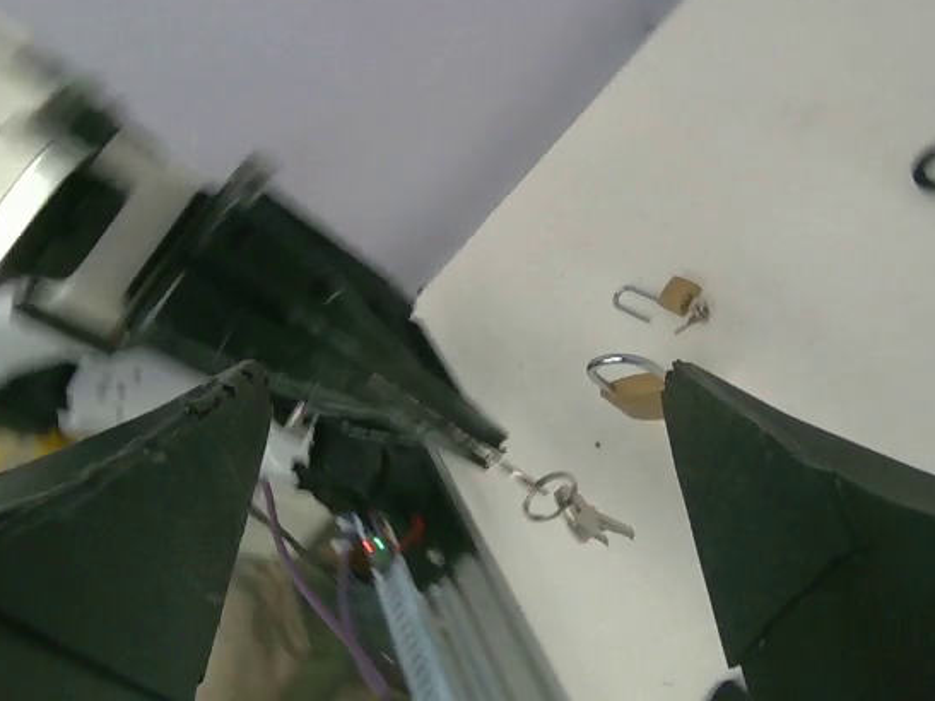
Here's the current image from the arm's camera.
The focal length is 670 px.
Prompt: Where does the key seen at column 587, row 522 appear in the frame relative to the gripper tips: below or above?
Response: below

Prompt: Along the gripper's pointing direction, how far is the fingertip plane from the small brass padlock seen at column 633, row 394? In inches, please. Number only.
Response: 7.2

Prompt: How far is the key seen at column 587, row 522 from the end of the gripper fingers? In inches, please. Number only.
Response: 16.6

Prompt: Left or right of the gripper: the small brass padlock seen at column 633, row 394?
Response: right

